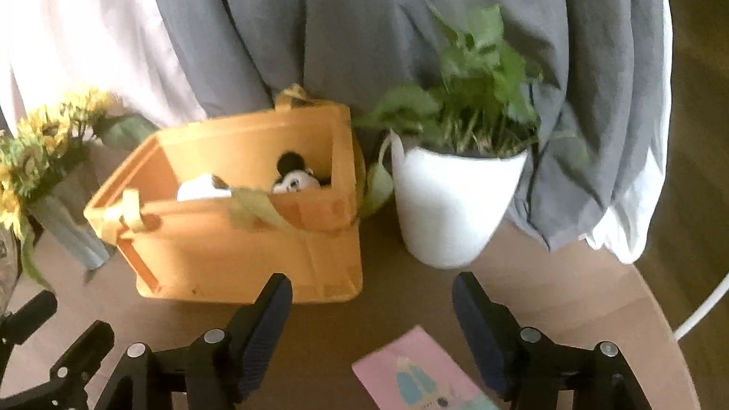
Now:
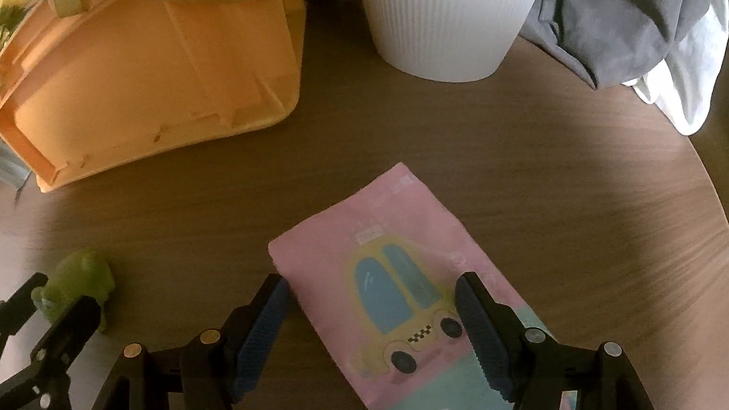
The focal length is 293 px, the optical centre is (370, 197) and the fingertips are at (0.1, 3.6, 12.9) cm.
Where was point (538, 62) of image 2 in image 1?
[513, 238]
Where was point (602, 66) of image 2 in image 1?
[554, 237]
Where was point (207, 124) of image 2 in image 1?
[306, 291]
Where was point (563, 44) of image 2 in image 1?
[530, 221]
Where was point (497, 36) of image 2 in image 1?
[480, 237]
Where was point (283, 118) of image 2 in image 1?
[355, 295]
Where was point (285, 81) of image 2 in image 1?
[355, 272]
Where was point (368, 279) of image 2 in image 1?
[402, 381]
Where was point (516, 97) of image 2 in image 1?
[495, 267]
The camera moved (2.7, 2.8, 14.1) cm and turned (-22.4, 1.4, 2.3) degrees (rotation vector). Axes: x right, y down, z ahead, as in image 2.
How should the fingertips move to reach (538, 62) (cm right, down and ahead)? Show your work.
In image 1: (513, 238)
Lens distortion: too large to triangulate
Depth by eye ≈ 20.5 cm
Right of the camera ≈ 14.7 cm
Down from the camera ≈ -11.8 cm
Offset = (right, down, depth) - fingertips = (14.7, -11.8, 20.5) - (0.1, 3.6, 12.9) = (14.6, -15.4, 7.6) cm
Would closing now pinch that exact spot? no
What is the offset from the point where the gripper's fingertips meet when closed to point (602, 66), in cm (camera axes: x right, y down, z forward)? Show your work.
In image 1: (554, 237)
Lens distortion: too large to triangulate
Depth by eye ≈ 17.7 cm
Right of the camera ≈ 20.4 cm
Down from the camera ≈ -11.6 cm
Offset = (right, down, depth) - fingertips = (20.4, -11.6, 17.7) - (0.1, 3.6, 12.9) = (20.3, -15.2, 4.8) cm
Would closing now pinch that exact spot? no
